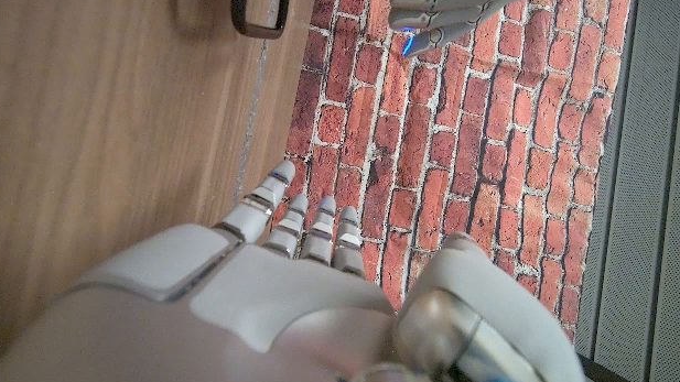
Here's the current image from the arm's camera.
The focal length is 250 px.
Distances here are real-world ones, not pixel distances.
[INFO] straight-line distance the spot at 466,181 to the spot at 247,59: 54.5 cm
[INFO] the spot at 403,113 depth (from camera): 60.6 cm
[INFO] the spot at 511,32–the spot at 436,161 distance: 36.6 cm
